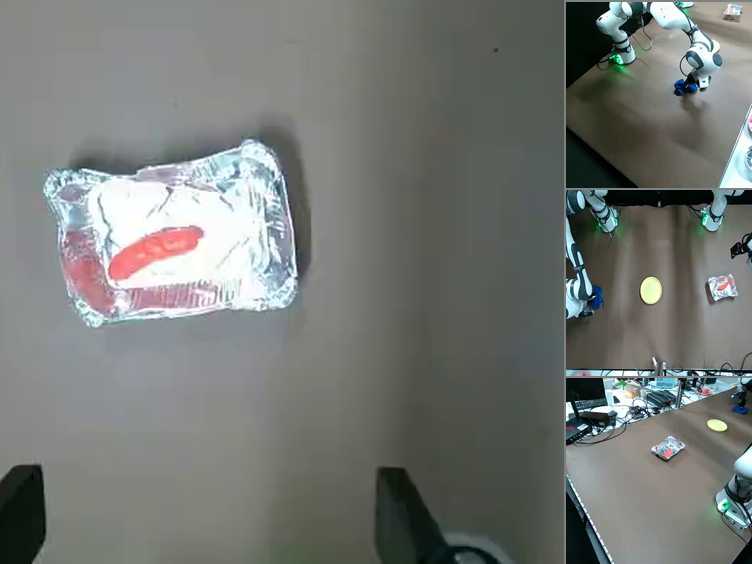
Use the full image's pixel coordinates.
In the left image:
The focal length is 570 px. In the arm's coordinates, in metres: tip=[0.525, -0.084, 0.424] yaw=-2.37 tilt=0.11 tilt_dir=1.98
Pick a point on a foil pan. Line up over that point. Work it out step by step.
Foil pan: at (267, 191)
Spot straight below the gripper: (259, 247)
Gap right in the picture ≈ 0.007 m
Gap up in the picture ≈ 0.056 m
Picture right, in the arm's axes = (cos(yaw), sin(yaw)) = (cos(-2.37), sin(-2.37)) = (-0.717, -0.697)
Picture up, in the arm's axes = (-sin(yaw), cos(yaw)) = (0.697, -0.717)
Move = gap right × picture right + gap up × picture up = 0.007 × (-0.717, -0.697) + 0.056 × (0.697, -0.717) = (0.034, -0.045) m
Goal = tip + move = (0.525, -0.084) + (0.034, -0.045) = (0.559, -0.129) m
Distance to move = √(0.034² + (-0.045)²) = 0.056 m
Already lined up (within 0.02 m)? 0.056 ≥ 0.02, so no
